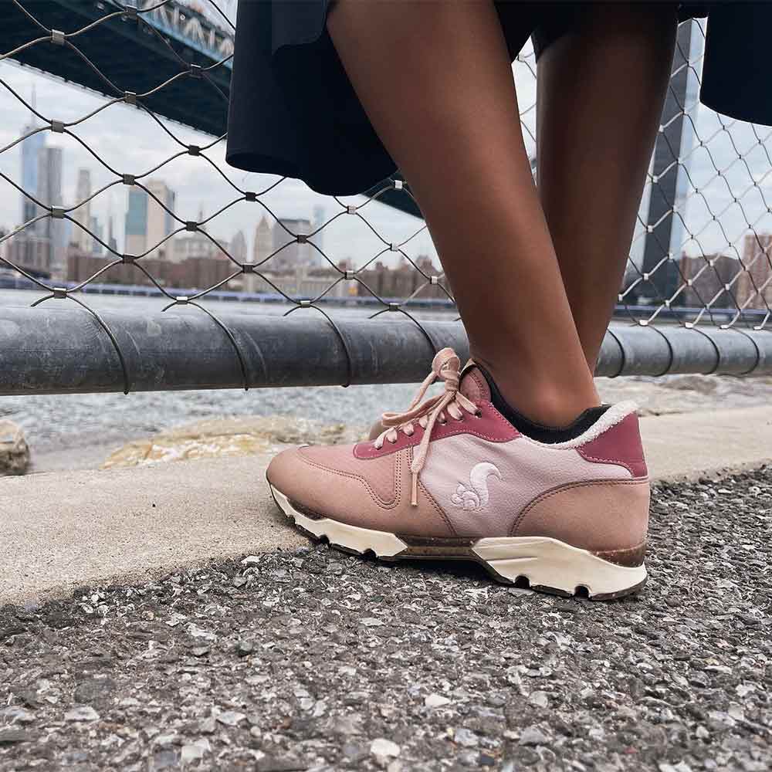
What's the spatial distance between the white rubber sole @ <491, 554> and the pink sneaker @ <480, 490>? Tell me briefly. ~4.5 cm
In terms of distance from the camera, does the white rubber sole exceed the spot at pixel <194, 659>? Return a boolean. true
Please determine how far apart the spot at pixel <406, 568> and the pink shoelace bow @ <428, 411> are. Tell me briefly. About 11.5 cm, straight-line.
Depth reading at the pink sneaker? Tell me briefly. Around 80.4 cm.
